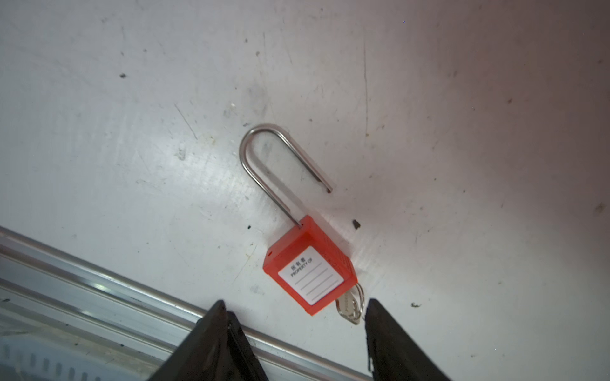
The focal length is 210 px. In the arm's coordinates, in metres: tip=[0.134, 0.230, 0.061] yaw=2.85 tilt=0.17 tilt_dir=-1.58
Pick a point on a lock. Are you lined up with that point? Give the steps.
Lock: pixel (306, 262)
Spot straight below the gripper: (293, 263)
Error right in the picture ≈ 0.007 m
Error up in the picture ≈ 0.000 m
Picture right, in the arm's axes = (cos(yaw), sin(yaw)) = (cos(2.85), sin(2.85)) = (-0.958, 0.287)
Picture up, in the arm's axes = (-sin(yaw), cos(yaw)) = (-0.287, -0.958)
Move = error right * picture right + error up * picture up = 0.007 * (-0.958, 0.287) + 0.000 * (-0.287, -0.958) = (-0.007, 0.002) m
Goal = tip + move = (0.134, 0.230) + (-0.007, 0.002) = (0.127, 0.232) m
Distance to move = sqrt((-0.007)^2 + 0.002^2) = 0.007 m
Lined up (within 0.02 m)? 0.007 < 0.02, so yes
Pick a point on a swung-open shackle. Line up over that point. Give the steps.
Swung-open shackle: pixel (265, 127)
Spot straight below the gripper: (293, 263)
Error right in the picture ≈ -0.016 m
Error up in the picture ≈ 0.071 m
Picture right, in the arm's axes = (cos(yaw), sin(yaw)) = (cos(2.85), sin(2.85)) = (-0.958, 0.287)
Picture up, in the arm's axes = (-sin(yaw), cos(yaw)) = (-0.287, -0.958)
Move = error right * picture right + error up * picture up = -0.016 * (-0.958, 0.287) + 0.071 * (-0.287, -0.958) = (-0.005, -0.073) m
Goal = tip + move = (0.134, 0.230) + (-0.005, -0.073) = (0.129, 0.157) m
Distance to move = sqrt((-0.005)^2 + (-0.073)^2) = 0.073 m
Lined up to begin with (within 0.02 m)? 0.073 >= 0.02, so no
